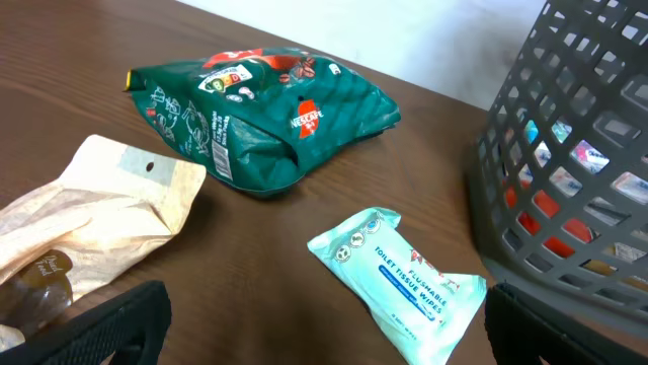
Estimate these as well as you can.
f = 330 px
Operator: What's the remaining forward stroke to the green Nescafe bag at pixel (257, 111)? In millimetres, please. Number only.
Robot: 204
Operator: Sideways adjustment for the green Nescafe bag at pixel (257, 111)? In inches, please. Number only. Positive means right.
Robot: -2.3
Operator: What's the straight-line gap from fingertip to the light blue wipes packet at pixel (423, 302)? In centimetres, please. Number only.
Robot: 14.8
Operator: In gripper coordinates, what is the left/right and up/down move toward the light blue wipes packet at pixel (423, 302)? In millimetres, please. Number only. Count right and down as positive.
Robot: 66, 96
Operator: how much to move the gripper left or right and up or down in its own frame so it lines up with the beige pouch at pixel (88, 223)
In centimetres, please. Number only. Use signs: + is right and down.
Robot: -14.0, 3.4
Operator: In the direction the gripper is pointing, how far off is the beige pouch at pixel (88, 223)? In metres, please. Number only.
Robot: 0.091
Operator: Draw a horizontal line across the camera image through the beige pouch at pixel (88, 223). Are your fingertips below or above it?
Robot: below
